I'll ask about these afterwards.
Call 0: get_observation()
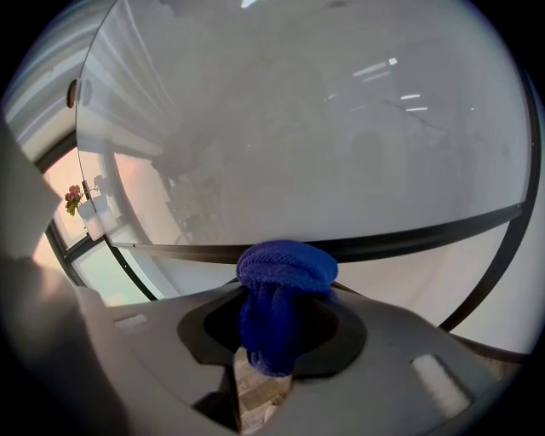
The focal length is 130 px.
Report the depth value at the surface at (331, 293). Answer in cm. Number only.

7.2

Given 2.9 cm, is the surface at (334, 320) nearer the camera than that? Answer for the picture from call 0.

no

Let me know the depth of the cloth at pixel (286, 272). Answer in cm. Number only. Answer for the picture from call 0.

7.6

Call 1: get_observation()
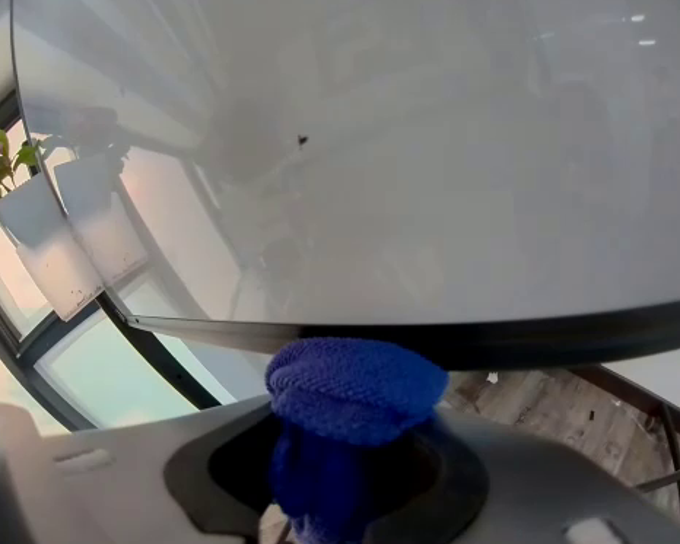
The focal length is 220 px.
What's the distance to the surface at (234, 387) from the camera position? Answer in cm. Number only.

55.6

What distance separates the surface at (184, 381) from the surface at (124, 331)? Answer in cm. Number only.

13.9

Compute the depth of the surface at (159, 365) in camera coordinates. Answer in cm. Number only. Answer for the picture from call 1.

29.1

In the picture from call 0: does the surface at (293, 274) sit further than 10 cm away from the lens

no

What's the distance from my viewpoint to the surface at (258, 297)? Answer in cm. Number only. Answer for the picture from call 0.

7.9

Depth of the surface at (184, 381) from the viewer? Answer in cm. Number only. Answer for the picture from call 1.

32.0

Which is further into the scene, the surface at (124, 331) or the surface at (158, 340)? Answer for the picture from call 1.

surface at (158, 340)

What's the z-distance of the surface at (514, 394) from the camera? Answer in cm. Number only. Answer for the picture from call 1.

65.0

